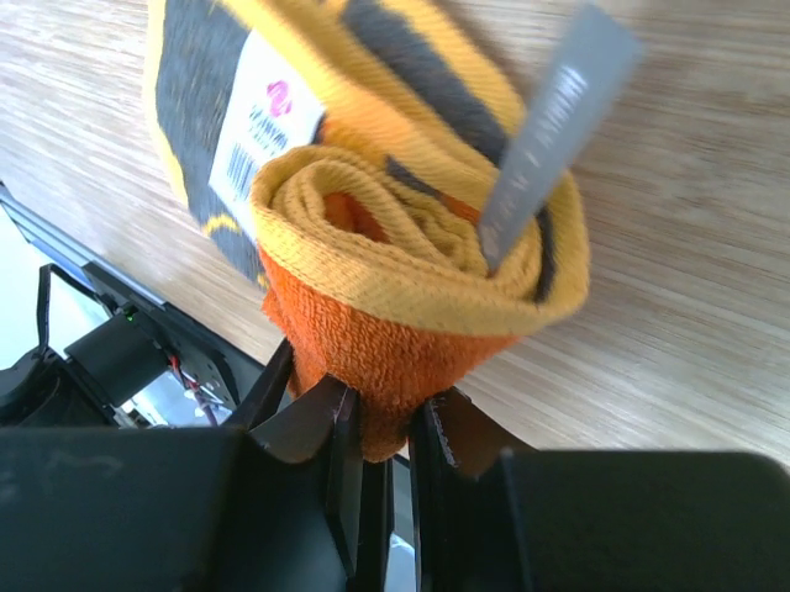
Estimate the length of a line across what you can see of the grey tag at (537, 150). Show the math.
Actual size ≈ 4.8 cm
Endpoints: (481, 243), (616, 24)
Size in the image = √((616 − 481)² + (243 − 24)²) = 257 px
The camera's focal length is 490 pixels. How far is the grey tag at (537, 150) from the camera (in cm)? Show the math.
Distance from the camera = focal length × actual size / size in the image = 490 × 4.8 / 257 = 9.2 cm
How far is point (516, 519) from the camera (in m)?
0.032
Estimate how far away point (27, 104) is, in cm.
29.8
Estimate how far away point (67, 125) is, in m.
0.278
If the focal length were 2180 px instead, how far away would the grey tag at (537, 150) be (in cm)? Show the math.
Distance from the camera = focal length × actual size / size in the image = 2180 × 4.8 / 257 = 40.7 cm
